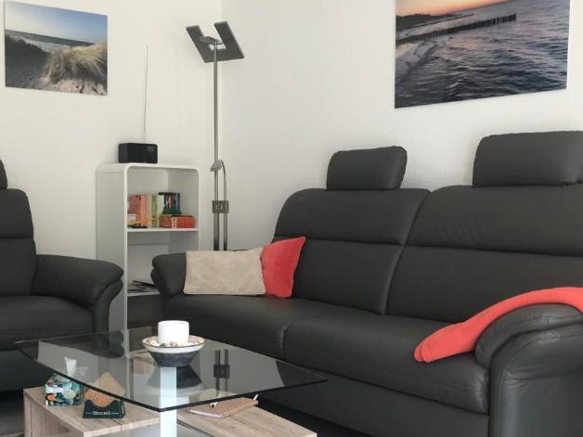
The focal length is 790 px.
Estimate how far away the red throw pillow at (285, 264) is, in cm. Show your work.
Opposite edges: (288, 238), (274, 296)
Actual span ≈ 30.3 cm
Apparent span = √((288 - 274)² + (296 - 238)²) = 60 px
Distance = focal length · actual span / apparent span = 790 · 30.3 / 60 = 398.9 cm
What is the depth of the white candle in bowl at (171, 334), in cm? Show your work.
Opposite edges: (157, 332), (189, 332)
Actual span ≈ 10.7 cm
Apparent span = 189 - 157 = 32 px
Distance = focal length · actual span / apparent span = 790 · 10.7 / 32 = 264.2 cm
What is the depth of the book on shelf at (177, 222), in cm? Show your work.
Opposite edges: (159, 221), (196, 222)
Actual span ≈ 23.4 cm
Apparent span = √((196 - 159)² + (222 - 221)²) = 37 px
Distance = focal length · actual span / apparent span = 790 · 23.4 / 37 = 499.6 cm
